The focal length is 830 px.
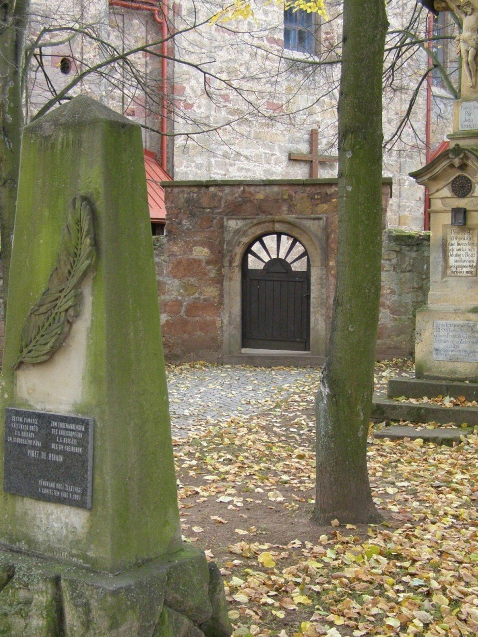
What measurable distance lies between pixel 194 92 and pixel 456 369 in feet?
38.6

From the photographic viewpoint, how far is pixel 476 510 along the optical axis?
592cm

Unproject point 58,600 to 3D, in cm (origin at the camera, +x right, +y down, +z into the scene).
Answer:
(-71, 111, 322)

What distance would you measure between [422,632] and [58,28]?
8.61 meters

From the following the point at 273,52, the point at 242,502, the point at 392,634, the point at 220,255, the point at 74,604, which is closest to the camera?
the point at 74,604

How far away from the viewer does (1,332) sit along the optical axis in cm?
1347

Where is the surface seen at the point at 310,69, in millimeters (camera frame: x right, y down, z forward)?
(1708, -5993, 19945)

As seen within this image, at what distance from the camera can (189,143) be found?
18973 mm

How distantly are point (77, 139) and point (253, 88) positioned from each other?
17380mm

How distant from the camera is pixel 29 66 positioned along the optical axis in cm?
1138

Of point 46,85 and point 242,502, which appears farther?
point 46,85

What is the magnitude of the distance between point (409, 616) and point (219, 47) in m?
17.2

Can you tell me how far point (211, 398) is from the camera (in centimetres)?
1074

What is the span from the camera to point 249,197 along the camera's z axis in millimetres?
14020

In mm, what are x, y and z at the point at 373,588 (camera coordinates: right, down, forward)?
(725, 1454, 4448)

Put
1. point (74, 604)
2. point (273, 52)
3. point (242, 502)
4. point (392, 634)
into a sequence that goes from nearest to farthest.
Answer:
point (74, 604) → point (392, 634) → point (242, 502) → point (273, 52)

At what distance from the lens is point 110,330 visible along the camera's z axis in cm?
325

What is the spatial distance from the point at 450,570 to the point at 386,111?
58.0 feet

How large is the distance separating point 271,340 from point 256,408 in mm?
4286

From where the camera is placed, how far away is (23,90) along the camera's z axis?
42.9 ft

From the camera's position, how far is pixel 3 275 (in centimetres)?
1145

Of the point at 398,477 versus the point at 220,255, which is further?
the point at 220,255

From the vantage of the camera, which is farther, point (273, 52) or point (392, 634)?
point (273, 52)
